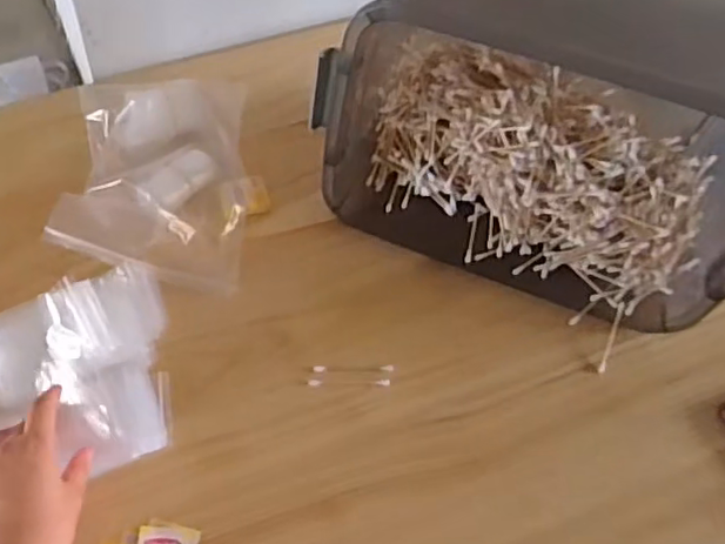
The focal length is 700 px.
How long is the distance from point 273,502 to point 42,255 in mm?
335

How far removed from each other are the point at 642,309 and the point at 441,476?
26.2 centimetres

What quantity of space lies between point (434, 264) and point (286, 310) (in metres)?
0.15

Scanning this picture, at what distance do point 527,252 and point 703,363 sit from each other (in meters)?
0.19

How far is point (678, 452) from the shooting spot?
2.118 feet

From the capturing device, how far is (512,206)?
0.71 m

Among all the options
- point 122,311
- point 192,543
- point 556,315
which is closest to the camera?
point 192,543

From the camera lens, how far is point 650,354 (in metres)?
0.69

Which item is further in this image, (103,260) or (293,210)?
(293,210)

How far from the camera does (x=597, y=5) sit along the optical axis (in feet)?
1.92

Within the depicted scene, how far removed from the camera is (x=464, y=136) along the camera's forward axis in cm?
70.8

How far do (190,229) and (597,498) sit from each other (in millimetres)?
433

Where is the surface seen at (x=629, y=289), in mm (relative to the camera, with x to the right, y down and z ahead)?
(250, 16, 699)

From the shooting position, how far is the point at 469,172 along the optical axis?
718mm

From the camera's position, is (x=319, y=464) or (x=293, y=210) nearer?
(x=319, y=464)

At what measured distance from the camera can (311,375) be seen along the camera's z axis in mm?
641

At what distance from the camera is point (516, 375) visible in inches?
25.82

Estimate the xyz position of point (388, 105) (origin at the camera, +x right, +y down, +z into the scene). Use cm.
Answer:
(2.5, -17.5, 73.8)

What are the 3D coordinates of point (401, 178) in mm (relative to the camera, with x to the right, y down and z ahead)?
(39, -99, 743)

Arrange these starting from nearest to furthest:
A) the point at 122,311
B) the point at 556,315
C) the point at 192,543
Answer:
the point at 192,543, the point at 122,311, the point at 556,315

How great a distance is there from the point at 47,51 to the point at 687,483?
4.818 ft

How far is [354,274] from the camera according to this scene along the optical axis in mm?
691

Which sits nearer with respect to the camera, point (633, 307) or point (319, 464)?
point (319, 464)
